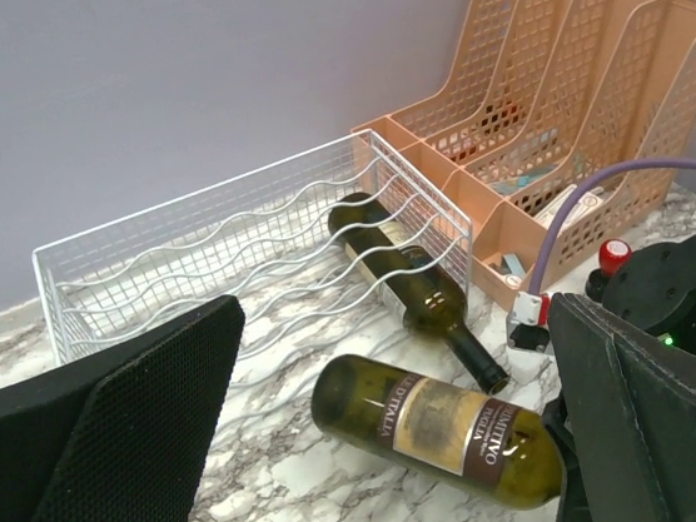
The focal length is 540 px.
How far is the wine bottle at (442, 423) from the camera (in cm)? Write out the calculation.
Actual size ≈ 6.8 cm
Opposite edges: (425, 471), (457, 387)
Apparent size = √((457 - 425)² + (471 - 387)²) = 90 px
Distance = focal length · actual size / apparent size = 540 · 6.8 / 90 = 40.8 cm
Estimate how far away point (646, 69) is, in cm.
69.7
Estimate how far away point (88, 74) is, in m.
0.553
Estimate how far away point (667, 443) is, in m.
0.084
